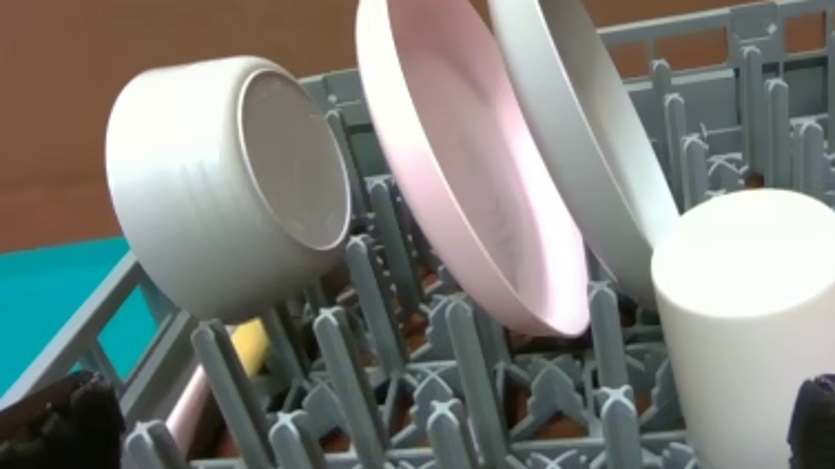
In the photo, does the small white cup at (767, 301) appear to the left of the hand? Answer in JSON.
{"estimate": false}
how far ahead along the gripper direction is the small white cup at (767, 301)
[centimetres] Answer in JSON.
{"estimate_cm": 8.5}
